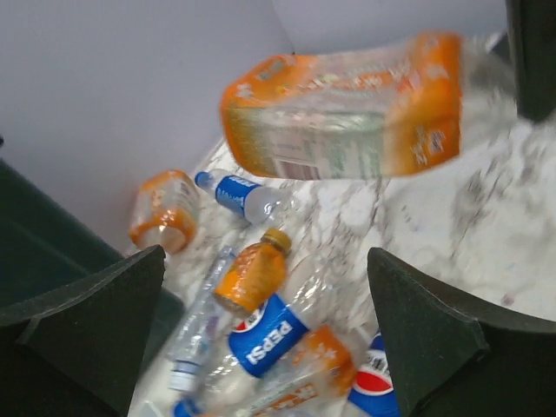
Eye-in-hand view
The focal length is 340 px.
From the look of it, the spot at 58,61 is 50.7 cm from the camera.
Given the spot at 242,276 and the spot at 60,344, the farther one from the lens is the spot at 242,276.
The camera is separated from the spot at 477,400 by 7.0 cm.
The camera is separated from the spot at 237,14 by 72.3 cm.
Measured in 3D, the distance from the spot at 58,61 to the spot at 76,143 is 12.3 cm.
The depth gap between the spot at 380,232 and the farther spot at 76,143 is 11.4 cm.
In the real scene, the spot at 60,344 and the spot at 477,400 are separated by 9.4 cm, point to point.
